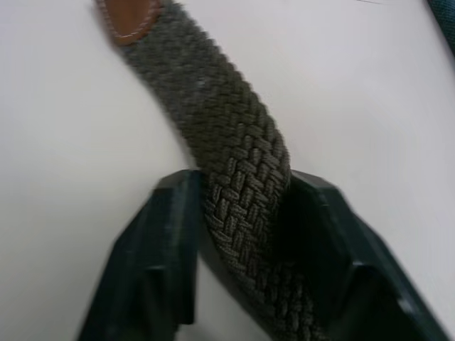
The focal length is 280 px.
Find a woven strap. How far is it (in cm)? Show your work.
Position in the image: (226, 127)
Opposite edges: (205, 190), (286, 151)
Apparent size = sqrt((286 - 205)^2 + (190 - 151)^2) = 90 px
Actual size ≈ 2.6 cm
Distance from the camera = focal length * actual size / apparent size = 280 * 2.6 / 90 = 8.1 cm
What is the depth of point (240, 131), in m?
0.082
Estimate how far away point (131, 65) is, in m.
0.116
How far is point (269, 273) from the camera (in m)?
0.075
